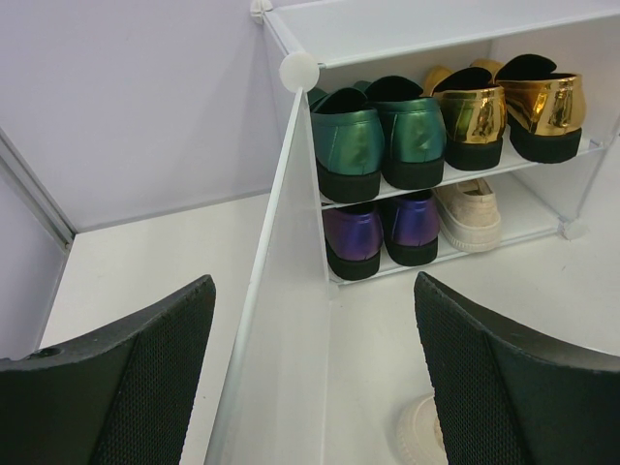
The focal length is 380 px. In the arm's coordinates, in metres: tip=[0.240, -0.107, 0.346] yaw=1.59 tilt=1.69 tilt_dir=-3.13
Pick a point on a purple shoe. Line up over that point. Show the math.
Purple shoe: at (354, 232)
Spot straight below the gripper: below the picture
Gap right in the picture ≈ 0.035 m
Gap up in the picture ≈ 0.273 m
Picture right, in the arm's axes = (cos(yaw), sin(yaw)) = (cos(1.59), sin(1.59)) = (-0.019, 1.000)
Picture up, in the arm's axes = (-sin(yaw), cos(yaw)) = (-1.000, -0.019)
Move = gap right × picture right + gap up × picture up = 0.035 × (-0.019, 1.000) + 0.273 × (-1.000, -0.019) = (-0.274, 0.030) m
Goal = tip + move = (0.240, -0.107) + (-0.274, 0.030) = (-0.034, -0.077) m
Length of the move = √((-0.274)² + 0.030²) = 0.276 m
Lined up already (within 0.02 m)? 0.276 ≥ 0.02, so no
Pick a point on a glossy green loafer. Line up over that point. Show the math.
Glossy green loafer: at (347, 135)
Spot straight below the gripper: below the picture
Gap right in the picture ≈ 0.029 m
Gap up in the picture ≈ 0.277 m
Picture right, in the arm's axes = (cos(yaw), sin(yaw)) = (cos(1.59), sin(1.59)) = (-0.019, 1.000)
Picture up, in the arm's axes = (-sin(yaw), cos(yaw)) = (-1.000, -0.019)
Move = gap right × picture right + gap up × picture up = 0.029 × (-0.019, 1.000) + 0.277 × (-1.000, -0.019) = (-0.278, 0.024) m
Goal = tip + move = (0.240, -0.107) + (-0.278, 0.024) = (-0.038, -0.083) m
Length of the move = √((-0.278)² + 0.024²) = 0.279 m
Lined up already (within 0.02 m)? 0.279 ≥ 0.02, so no
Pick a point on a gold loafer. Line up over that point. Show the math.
Gold loafer: at (545, 101)
Spot straight below the gripper: below the picture
Gap right in the picture ≈ 0.272 m
Gap up in the picture ≈ 0.341 m
Picture right, in the arm's axes = (cos(yaw), sin(yaw)) = (cos(1.59), sin(1.59)) = (-0.019, 1.000)
Picture up, in the arm's axes = (-sin(yaw), cos(yaw)) = (-1.000, -0.019)
Move = gap right × picture right + gap up × picture up = 0.272 × (-0.019, 1.000) + 0.341 × (-1.000, -0.019) = (-0.346, 0.266) m
Goal = tip + move = (0.240, -0.107) + (-0.346, 0.266) = (-0.106, 0.159) m
Length of the move = √((-0.346)² + 0.266²) = 0.436 m
Lined up already (within 0.02 m)? 0.436 ≥ 0.02, so no
